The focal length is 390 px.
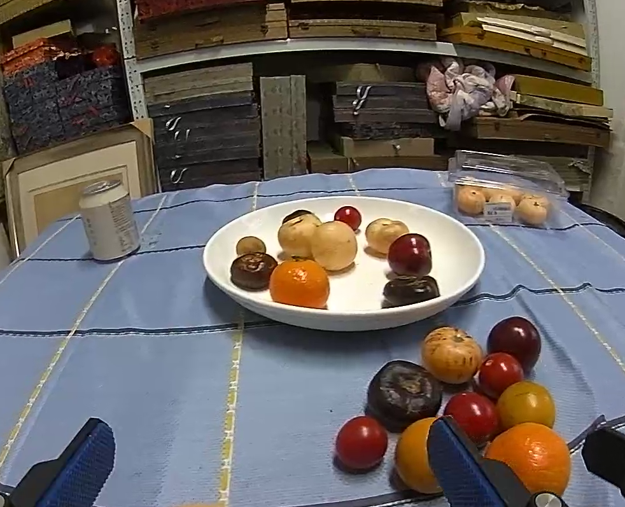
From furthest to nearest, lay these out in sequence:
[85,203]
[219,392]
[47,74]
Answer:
[47,74], [85,203], [219,392]

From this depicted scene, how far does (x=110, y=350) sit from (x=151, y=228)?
0.903 feet

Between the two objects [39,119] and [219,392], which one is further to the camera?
[39,119]

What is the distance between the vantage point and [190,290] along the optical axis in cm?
36.0

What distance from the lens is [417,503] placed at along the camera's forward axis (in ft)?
0.533

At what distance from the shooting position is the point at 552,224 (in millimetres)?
494

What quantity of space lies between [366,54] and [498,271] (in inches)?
49.46

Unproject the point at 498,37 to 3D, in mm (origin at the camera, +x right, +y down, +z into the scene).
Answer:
(706, -829, 1192)

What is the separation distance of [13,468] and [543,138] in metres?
1.693

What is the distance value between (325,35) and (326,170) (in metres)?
0.505

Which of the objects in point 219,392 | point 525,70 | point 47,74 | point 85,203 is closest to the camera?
point 219,392

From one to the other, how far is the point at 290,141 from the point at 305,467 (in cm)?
133.7

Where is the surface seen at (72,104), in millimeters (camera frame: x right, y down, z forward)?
(-915, -631, 1257)

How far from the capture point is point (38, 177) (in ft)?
3.937

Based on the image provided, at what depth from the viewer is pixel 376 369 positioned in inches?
10.02

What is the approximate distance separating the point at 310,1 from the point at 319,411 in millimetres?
1347

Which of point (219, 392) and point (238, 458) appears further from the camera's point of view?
point (219, 392)

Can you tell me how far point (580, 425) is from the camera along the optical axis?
191mm

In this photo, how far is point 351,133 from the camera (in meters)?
1.392

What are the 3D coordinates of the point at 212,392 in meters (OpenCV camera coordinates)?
(-0.065, 0.090, 0.238)

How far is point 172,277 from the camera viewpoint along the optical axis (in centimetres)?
38.6

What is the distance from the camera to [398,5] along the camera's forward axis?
3.894ft

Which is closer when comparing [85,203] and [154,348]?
[154,348]
